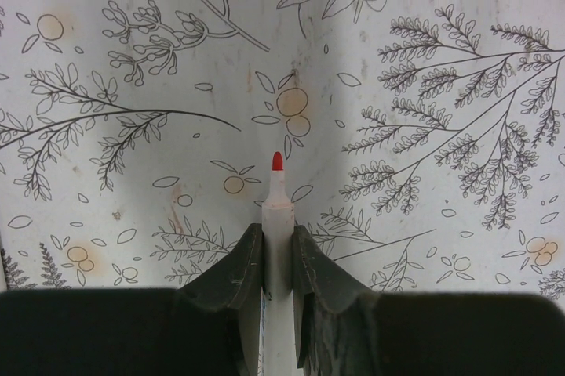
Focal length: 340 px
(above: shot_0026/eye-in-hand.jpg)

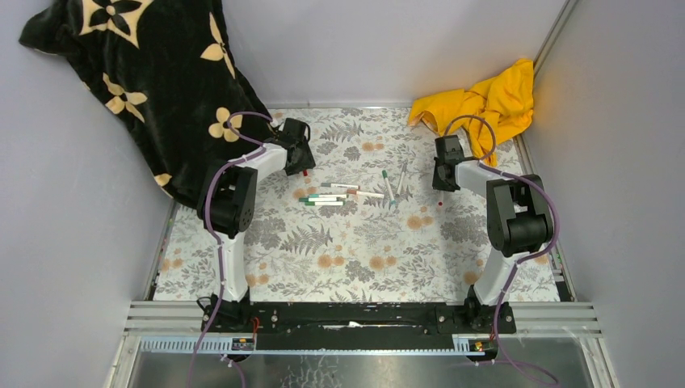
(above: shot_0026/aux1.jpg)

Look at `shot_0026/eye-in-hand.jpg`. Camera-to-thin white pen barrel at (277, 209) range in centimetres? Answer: Roughly 13.6 centimetres.
